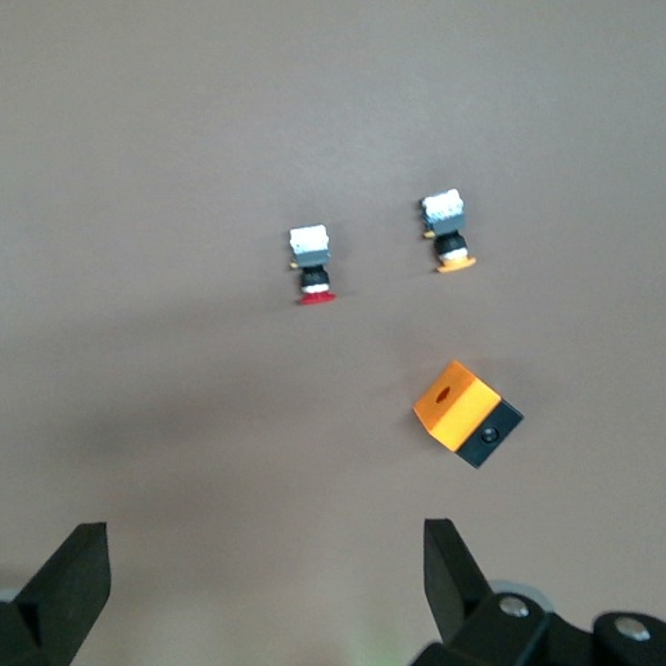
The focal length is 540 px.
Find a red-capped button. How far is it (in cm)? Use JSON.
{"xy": [312, 264], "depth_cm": 53.9}
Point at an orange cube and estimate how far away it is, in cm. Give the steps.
Location: (465, 412)
Edges: (431, 386), (498, 444)
Apparent span = √((498 - 431)² + (444 - 386)²) = 89 px
True span ≈ 8.9 cm
Depth = focal length · true span / apparent span = 540 · 8.9 / 89 = 54.0 cm
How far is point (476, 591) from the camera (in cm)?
11.5
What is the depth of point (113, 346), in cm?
57.4
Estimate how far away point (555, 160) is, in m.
0.543
